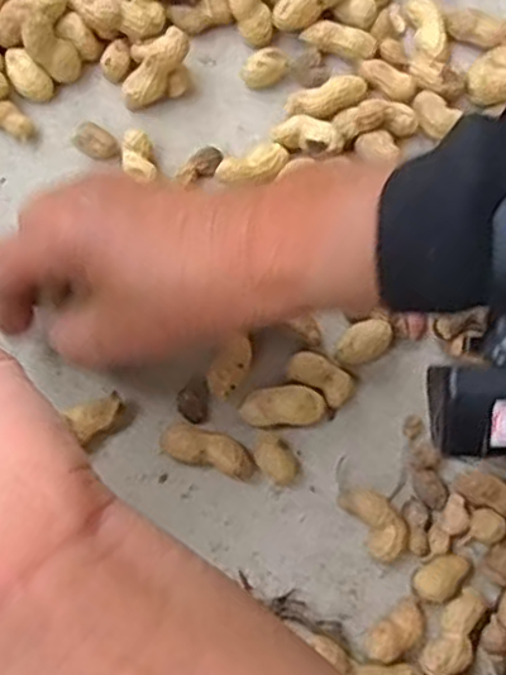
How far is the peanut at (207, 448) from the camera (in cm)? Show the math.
Edges: (160, 437), (254, 465)
Physical size ~ 4.0 cm
Apparent size = sqrt((254 - 160)**2 + (465 - 437)**2) = 98 px
Focal length ~ 810 px
Depth = focal length * physical size / apparent size = 810 * 4.0 / 98 = 33.1 cm
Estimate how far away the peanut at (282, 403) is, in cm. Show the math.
Edges: (239, 408), (326, 404)
Physical size ~ 3.6 cm
Apparent size = sqrt((326 - 239)**2 + (408 - 404)**2) = 87 px
Depth = focal length * physical size / apparent size = 810 * 3.6 / 87 = 33.5 cm
